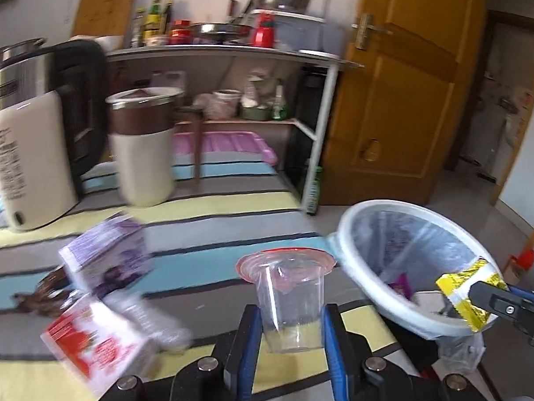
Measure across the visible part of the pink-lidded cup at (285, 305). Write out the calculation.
Actual span ≈ 4.5 cm
Edges: (285, 247), (285, 352)
Apparent span = 352 − 247 = 105 px
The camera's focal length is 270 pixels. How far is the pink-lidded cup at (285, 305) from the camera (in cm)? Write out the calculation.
Distance from the camera = focal length × actual span ÷ apparent span = 270 × 4.5 ÷ 105 = 11.6 cm
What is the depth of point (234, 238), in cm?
28.3
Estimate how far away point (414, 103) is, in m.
1.145
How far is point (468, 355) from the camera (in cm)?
27.2
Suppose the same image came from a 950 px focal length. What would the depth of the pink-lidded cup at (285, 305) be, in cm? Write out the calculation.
Distance from the camera = focal length × actual span ÷ apparent span = 950 × 4.5 ÷ 105 = 40.7 cm
